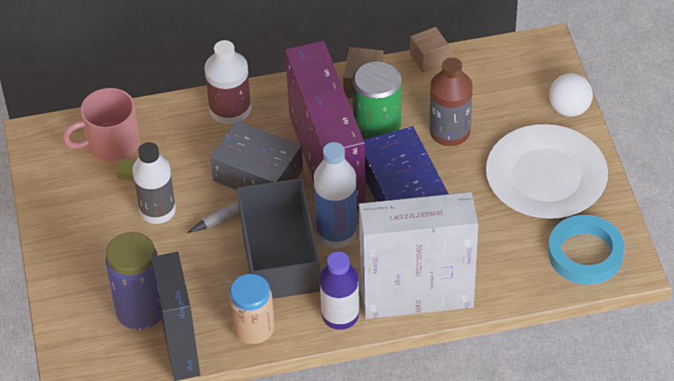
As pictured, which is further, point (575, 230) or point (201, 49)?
point (201, 49)

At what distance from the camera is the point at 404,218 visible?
2646 mm

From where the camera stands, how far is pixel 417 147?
2904mm

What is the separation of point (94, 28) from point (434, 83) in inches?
28.00

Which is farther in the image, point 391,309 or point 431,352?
point 431,352

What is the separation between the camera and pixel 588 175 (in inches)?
115.29

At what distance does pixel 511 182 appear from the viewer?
292.8cm

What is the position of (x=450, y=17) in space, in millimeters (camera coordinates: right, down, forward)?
(205, -314, 3499)

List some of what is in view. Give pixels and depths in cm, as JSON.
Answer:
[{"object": "bottle", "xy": [451, 104], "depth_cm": 290.6}]

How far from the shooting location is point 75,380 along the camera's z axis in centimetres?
273.0

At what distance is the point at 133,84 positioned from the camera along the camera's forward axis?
136.21 inches

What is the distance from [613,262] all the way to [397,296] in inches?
12.75

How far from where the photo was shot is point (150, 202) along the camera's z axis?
2.861m

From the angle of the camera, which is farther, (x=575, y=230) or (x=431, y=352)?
(x=431, y=352)

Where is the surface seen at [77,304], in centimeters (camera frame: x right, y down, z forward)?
(-37.7, 16.6, 281.2)

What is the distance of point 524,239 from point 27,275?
73.5 cm

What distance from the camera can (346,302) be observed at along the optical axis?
8.939 feet

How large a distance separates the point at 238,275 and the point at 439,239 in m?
0.344
